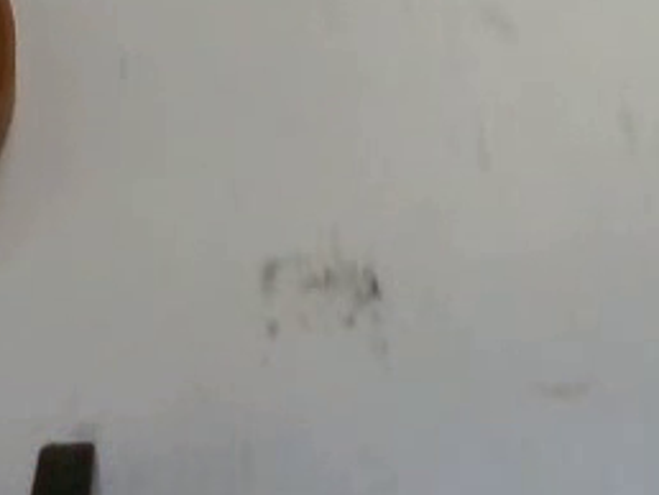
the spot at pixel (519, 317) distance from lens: 43.8 cm.
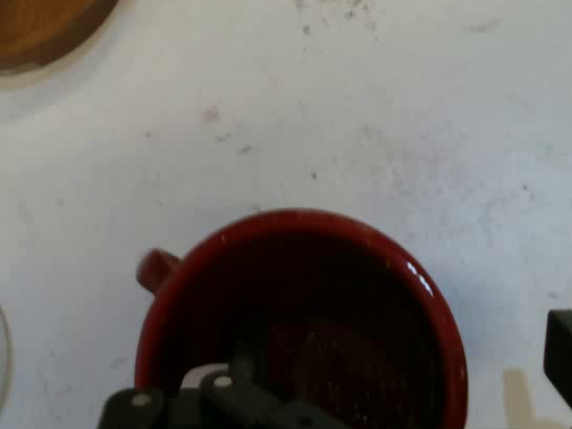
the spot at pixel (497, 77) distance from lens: 27.7 cm.
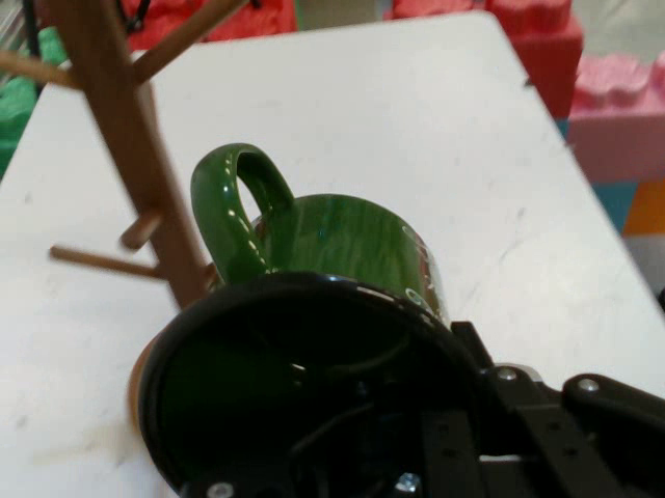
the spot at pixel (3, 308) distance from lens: 56.1 cm.
